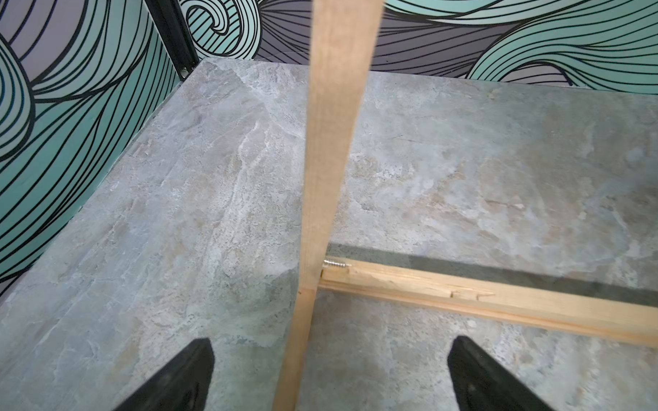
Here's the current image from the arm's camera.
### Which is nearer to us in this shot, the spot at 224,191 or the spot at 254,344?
spot at 254,344

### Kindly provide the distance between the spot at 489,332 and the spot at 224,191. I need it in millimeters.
235

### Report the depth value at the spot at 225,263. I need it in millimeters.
187

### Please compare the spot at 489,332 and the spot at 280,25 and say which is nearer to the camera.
spot at 489,332

